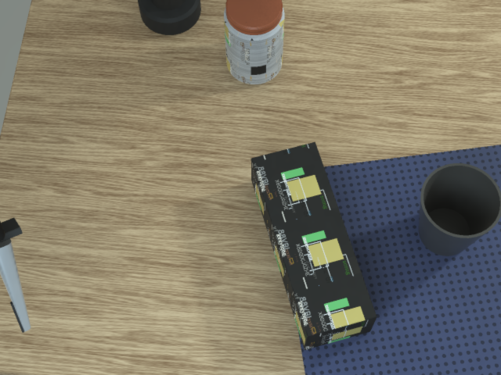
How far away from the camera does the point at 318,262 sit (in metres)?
0.936

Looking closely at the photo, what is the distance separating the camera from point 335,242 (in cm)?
94.5

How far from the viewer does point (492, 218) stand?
0.939 metres

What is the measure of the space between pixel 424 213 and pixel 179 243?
0.283 meters

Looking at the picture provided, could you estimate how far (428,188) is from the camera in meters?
0.961

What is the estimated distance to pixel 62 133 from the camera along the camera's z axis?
107.4 cm

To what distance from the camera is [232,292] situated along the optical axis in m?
0.989

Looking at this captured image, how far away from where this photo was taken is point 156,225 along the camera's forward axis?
102.3 cm

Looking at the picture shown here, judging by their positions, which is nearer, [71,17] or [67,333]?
[67,333]

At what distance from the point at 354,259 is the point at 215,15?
1.312ft

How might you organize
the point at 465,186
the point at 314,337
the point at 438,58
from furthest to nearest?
the point at 438,58 → the point at 465,186 → the point at 314,337

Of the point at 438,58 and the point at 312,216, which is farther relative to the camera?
the point at 438,58

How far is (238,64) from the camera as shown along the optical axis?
1.062 meters

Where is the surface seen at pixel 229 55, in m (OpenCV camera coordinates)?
(-0.025, -0.161, 1.062)

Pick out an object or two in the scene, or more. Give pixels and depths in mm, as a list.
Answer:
- cup [457, 208]: 1015 mm
- jar [254, 39]: 1005 mm

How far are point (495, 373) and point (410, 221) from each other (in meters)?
0.195

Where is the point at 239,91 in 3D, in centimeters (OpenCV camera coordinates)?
(-1.4, -12.1, 109.7)

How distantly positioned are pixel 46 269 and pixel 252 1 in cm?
38.8
